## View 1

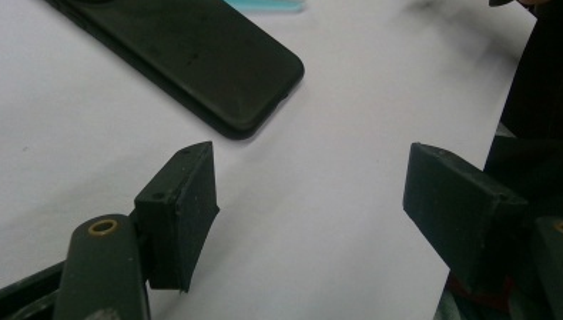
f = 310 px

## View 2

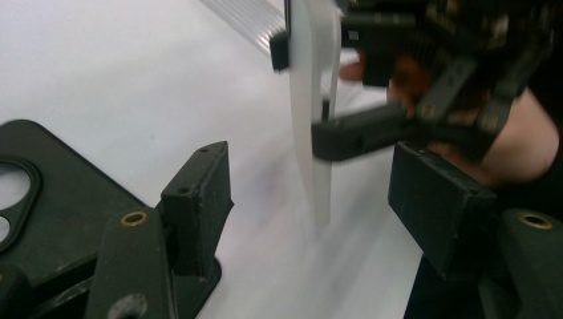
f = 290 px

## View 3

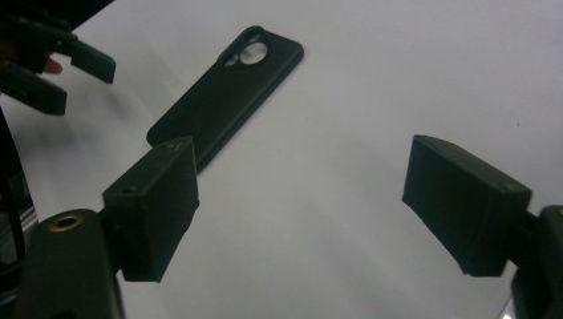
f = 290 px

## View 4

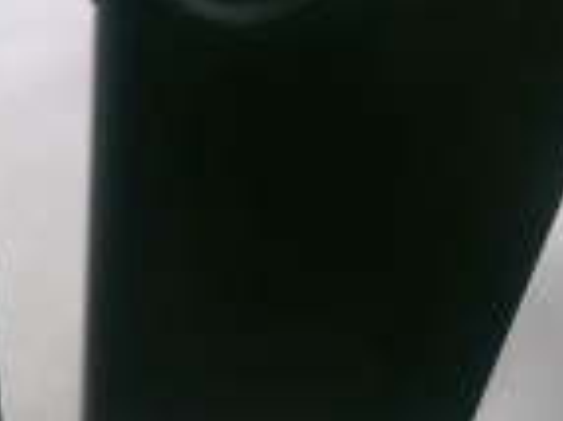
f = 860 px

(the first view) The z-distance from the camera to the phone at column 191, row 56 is 0.164 m.
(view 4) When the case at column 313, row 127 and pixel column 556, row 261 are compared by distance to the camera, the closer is the case at column 313, row 127.
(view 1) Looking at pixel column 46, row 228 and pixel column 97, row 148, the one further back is pixel column 97, row 148.
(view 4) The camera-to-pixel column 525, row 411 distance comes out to 0.259 m.
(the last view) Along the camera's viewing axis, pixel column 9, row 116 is 0.234 m out.
